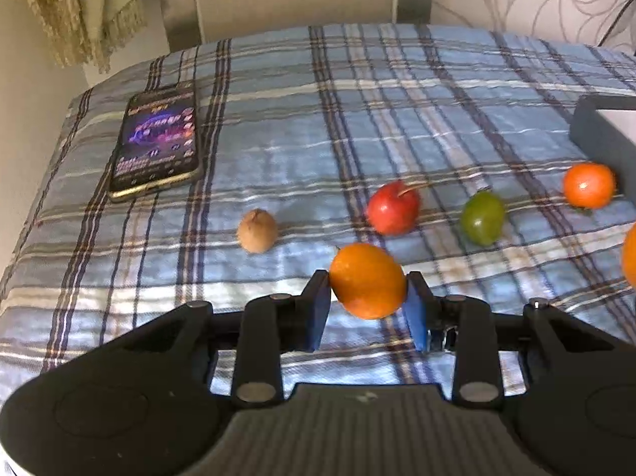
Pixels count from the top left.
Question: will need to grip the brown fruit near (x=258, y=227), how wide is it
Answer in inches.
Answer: 0.9 in

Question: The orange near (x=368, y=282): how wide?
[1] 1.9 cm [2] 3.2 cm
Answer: 2

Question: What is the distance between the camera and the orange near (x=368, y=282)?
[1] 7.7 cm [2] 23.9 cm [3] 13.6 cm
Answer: 3

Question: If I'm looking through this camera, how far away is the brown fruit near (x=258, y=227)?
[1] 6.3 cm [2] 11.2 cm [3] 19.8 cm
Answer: 3

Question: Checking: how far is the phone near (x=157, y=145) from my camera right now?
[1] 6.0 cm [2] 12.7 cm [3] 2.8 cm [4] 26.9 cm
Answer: 4

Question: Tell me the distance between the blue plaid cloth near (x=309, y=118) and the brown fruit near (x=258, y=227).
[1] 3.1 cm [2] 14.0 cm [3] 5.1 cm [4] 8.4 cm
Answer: 2

